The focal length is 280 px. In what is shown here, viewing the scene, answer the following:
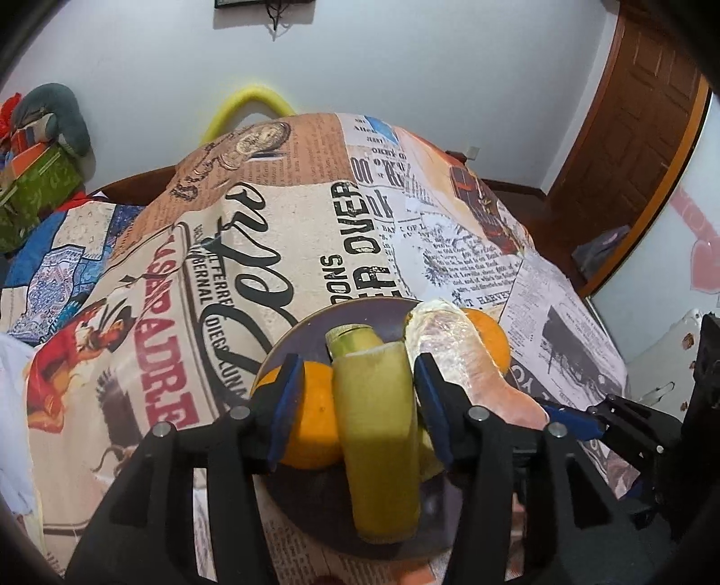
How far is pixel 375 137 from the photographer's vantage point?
1.455 feet

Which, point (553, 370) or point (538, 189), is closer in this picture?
point (553, 370)

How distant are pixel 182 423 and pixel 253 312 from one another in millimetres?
113

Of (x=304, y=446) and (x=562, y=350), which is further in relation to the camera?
(x=562, y=350)

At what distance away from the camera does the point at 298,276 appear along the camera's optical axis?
0.859 ft

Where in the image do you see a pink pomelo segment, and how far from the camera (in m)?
(468, 360), 0.139 m

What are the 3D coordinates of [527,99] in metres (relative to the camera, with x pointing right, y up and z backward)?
(1.035, 1.191, -1.179)

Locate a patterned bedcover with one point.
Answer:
[54, 269]

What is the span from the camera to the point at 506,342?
16.5 centimetres

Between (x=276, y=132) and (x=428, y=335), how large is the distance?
16.05 inches

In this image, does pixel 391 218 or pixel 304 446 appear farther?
pixel 391 218

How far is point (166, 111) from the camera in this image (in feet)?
2.632

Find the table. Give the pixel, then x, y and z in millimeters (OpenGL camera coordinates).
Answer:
[279,224], at (-94, 76, -303)

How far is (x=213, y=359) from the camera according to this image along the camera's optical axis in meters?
0.182

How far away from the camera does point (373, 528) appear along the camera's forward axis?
9.8 cm

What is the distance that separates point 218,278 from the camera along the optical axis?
0.233m

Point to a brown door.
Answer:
(630, 134)

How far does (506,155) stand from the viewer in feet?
5.069

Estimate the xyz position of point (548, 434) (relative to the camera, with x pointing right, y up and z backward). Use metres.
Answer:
(0.058, -0.044, -0.062)

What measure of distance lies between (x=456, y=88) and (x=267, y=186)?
1.364m

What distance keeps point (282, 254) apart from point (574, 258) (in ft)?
5.952

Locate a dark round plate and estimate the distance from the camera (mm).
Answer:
[314,500], 124 mm
